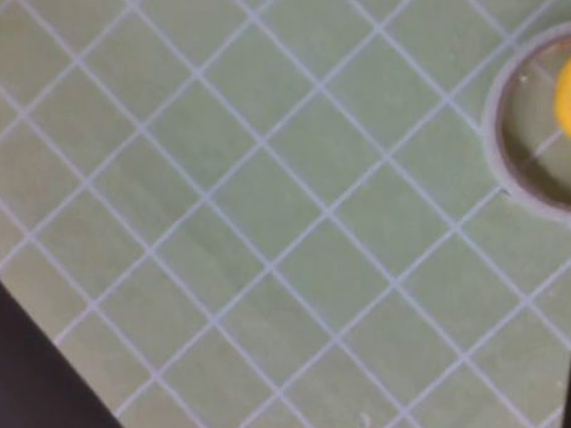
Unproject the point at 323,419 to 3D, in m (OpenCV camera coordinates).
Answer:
(0.019, 0.100, 0.370)

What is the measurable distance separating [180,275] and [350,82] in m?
0.127

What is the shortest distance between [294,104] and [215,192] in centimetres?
5.9

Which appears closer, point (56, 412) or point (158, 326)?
point (158, 326)

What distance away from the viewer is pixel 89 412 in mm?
629

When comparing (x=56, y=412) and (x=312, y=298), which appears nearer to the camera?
(x=312, y=298)

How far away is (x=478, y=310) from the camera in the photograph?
0.357 m

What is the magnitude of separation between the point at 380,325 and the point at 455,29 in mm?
146

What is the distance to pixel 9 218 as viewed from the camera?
0.391 meters

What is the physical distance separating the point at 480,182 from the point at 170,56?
16.4 cm

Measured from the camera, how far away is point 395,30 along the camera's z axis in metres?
0.359

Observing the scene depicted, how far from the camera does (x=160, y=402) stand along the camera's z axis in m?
0.382

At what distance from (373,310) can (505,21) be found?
0.494 ft

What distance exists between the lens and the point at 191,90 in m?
0.375

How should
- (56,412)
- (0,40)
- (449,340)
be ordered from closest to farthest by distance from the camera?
(449,340), (0,40), (56,412)

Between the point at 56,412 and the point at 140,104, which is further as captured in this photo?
the point at 56,412

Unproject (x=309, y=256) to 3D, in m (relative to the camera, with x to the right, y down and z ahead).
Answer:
(0.012, 0.021, 0.369)

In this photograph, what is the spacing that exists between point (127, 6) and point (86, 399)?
36.6 cm

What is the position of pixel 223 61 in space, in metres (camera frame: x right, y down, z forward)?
(-0.030, -0.075, 0.372)

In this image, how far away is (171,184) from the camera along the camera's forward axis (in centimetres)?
37.8

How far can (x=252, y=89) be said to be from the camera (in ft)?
1.215

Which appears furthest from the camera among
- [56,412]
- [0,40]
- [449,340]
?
[56,412]

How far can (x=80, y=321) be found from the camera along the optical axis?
0.387m
